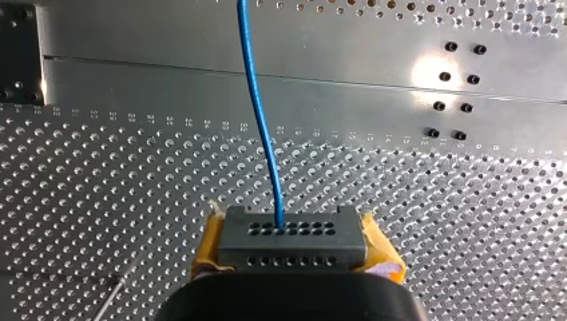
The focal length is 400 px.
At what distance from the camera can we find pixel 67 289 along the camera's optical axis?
0.497 meters

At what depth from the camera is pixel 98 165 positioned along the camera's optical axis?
0.449 m

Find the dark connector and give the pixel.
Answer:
[292, 240]

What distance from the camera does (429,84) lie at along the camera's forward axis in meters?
0.425

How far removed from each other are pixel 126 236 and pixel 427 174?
35.5cm

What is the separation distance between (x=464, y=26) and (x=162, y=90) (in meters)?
0.316

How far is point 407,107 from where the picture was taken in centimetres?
43.2

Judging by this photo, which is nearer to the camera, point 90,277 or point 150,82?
point 150,82

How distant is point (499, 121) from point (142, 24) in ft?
1.270

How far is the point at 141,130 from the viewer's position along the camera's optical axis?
43.7 centimetres

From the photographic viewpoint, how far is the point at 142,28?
40.6 centimetres

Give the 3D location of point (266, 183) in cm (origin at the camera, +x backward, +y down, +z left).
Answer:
(-45.7, 1.4, 2.1)

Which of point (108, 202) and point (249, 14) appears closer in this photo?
point (249, 14)

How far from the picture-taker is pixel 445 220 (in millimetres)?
473

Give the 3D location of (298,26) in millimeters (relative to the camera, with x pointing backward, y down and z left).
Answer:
(-406, -146, -14)

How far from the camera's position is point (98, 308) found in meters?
0.505

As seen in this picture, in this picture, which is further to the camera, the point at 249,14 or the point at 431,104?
the point at 431,104

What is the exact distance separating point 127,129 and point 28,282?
240 millimetres
